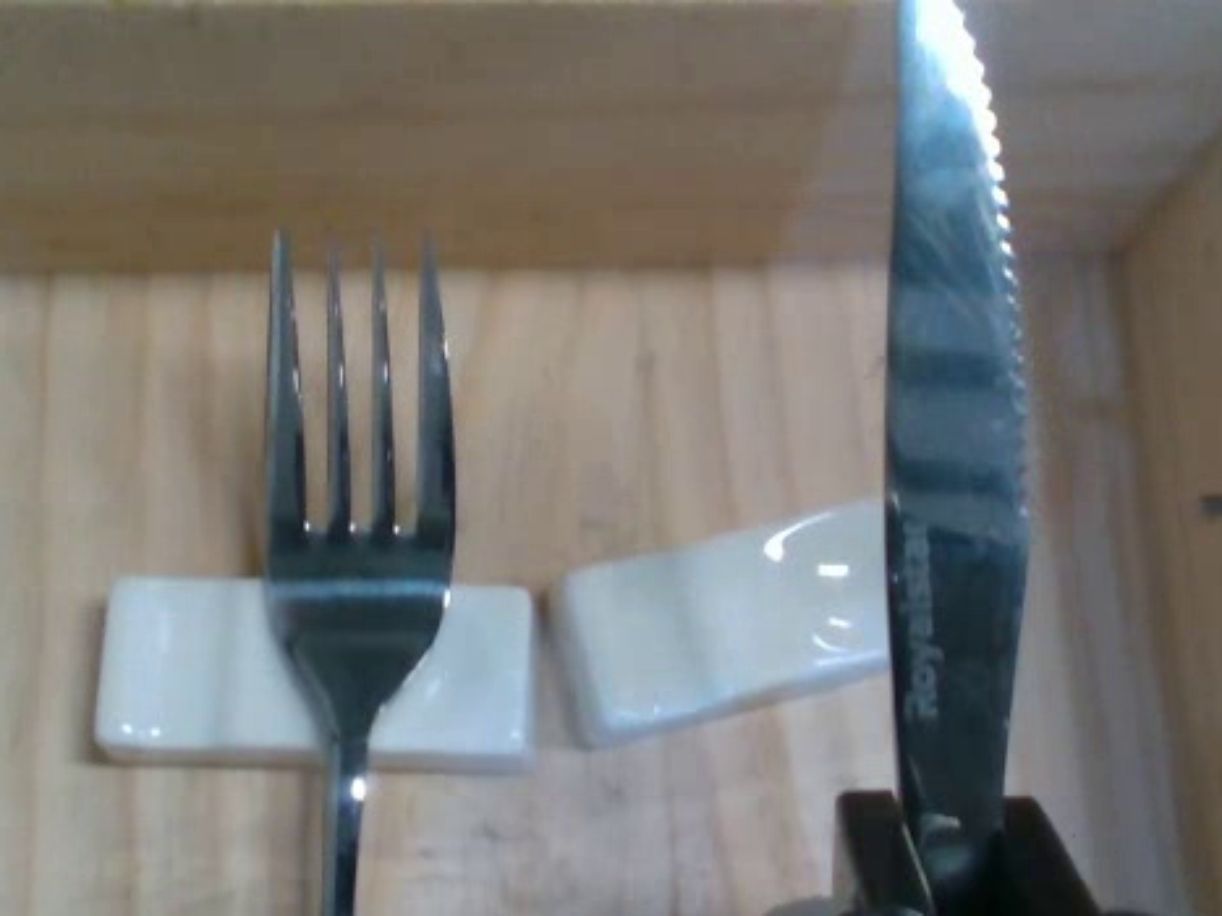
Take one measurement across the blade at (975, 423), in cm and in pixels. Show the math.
Actual span ≈ 1.5 cm
Opposite edges: (885, 423), (1027, 423)
Apparent span = 1027 − 885 = 142 px
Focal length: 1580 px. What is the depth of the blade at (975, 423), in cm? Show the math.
Distance from the camera = focal length × actual span ÷ apparent span = 1580 × 1.5 ÷ 142 = 16.7 cm
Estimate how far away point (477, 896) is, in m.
0.288
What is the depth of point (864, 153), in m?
0.285
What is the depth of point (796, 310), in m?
0.323
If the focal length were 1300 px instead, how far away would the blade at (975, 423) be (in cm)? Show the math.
Distance from the camera = focal length × actual span ÷ apparent span = 1300 × 1.5 ÷ 142 = 13.7 cm
